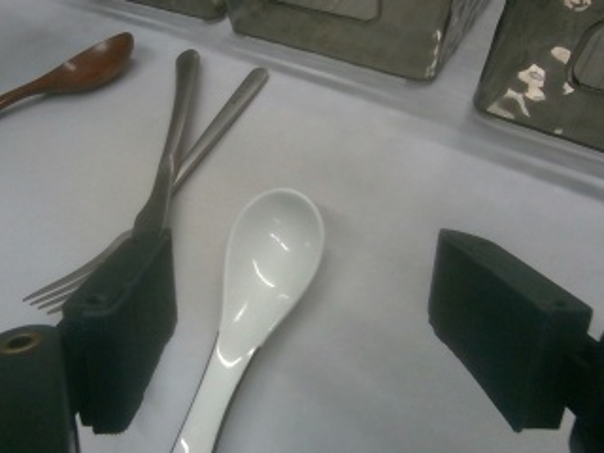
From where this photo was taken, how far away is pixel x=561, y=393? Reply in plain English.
Relative to the camera, pixel x=561, y=393 sits at a depth of 7.1 centimeters.
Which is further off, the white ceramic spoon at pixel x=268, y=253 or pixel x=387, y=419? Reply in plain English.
From the camera's viewpoint, the farther of the white ceramic spoon at pixel x=268, y=253 and pixel x=387, y=419 is the white ceramic spoon at pixel x=268, y=253.
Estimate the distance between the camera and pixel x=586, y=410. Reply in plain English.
The distance between the camera and pixel x=586, y=410 comes out to 6.7 centimeters.
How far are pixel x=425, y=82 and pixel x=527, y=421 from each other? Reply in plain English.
Pixel x=527, y=421 lies at a distance from pixel x=425, y=82 of about 21.0 centimeters.
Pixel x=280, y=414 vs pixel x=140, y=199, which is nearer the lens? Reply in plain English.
Of pixel x=280, y=414 and pixel x=140, y=199, nearest the camera position is pixel x=280, y=414.
